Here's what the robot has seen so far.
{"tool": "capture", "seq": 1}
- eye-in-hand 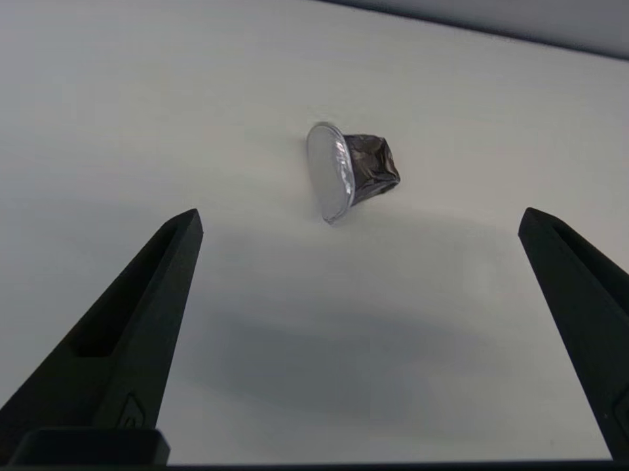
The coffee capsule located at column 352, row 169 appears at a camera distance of 14.8 centimetres.
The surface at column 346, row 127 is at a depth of 17.5 centimetres.
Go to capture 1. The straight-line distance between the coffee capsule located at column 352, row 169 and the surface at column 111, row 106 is 11.2 centimetres.
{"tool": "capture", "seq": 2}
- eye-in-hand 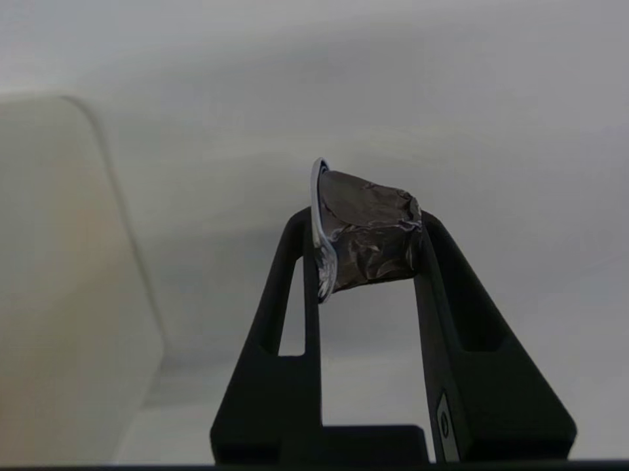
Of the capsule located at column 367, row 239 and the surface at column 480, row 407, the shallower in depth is the surface at column 480, row 407.
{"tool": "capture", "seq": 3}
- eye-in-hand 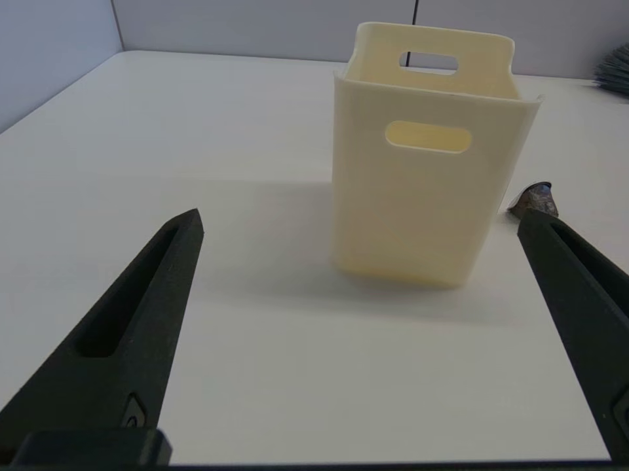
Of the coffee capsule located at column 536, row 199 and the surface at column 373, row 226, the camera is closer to the surface at column 373, row 226.
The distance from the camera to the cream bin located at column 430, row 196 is 22.5 centimetres.
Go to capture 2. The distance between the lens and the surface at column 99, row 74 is 14.0 centimetres.
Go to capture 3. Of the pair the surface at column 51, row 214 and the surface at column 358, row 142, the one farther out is the surface at column 51, row 214.
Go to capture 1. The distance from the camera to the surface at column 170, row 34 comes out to 18.5 centimetres.
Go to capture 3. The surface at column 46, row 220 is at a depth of 30.8 centimetres.
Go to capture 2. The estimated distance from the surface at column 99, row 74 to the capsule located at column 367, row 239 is 10.6 centimetres.
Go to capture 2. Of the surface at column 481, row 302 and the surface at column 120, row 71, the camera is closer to the surface at column 481, row 302.
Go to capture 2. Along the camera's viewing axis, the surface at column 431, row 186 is 15.0 centimetres out.
